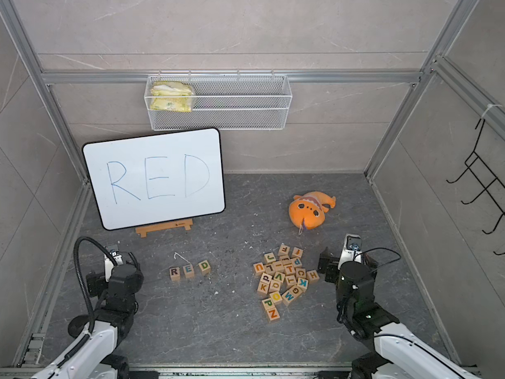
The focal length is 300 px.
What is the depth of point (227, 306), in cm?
88.8
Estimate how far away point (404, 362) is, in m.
0.54
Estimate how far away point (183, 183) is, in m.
0.98
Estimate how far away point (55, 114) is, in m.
1.02
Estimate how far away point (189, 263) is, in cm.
97.7
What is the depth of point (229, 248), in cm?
101.0
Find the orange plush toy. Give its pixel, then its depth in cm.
(308, 211), 100.9 cm
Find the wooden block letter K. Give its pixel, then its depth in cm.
(263, 289), 89.0 cm
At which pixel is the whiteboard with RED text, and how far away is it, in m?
(136, 181), 0.946 m
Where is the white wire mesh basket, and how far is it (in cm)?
(265, 107), 90.1 cm
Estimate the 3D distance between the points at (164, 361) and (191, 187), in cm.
51.3
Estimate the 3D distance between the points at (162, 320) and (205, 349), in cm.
14.5
